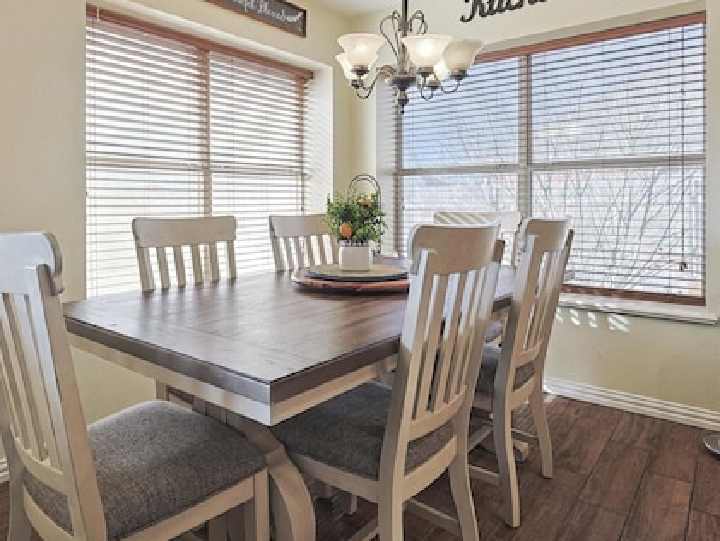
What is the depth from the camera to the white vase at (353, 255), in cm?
211.5
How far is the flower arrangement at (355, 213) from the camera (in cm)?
206.8
